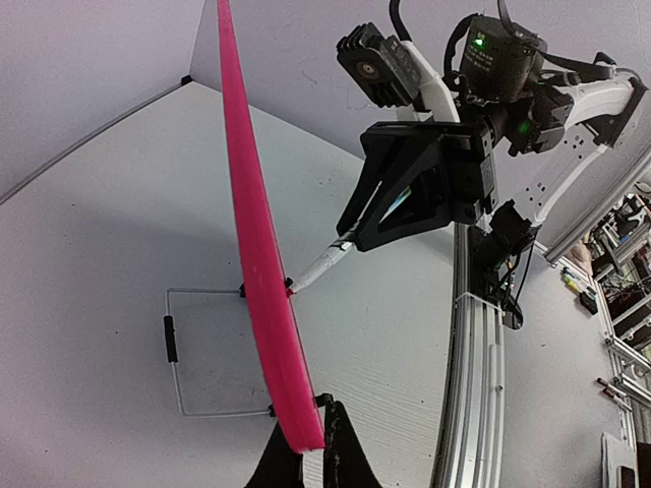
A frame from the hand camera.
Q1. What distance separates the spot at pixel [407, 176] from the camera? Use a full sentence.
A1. The camera sees the spot at pixel [407, 176] at a depth of 0.205 meters.

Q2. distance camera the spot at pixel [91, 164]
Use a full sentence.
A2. From the lens, the spot at pixel [91, 164] is about 0.480 meters away.

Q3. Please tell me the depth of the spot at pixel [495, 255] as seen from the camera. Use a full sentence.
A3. The photo places the spot at pixel [495, 255] at a depth of 0.607 meters.

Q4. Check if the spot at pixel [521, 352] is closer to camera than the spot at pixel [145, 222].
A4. no

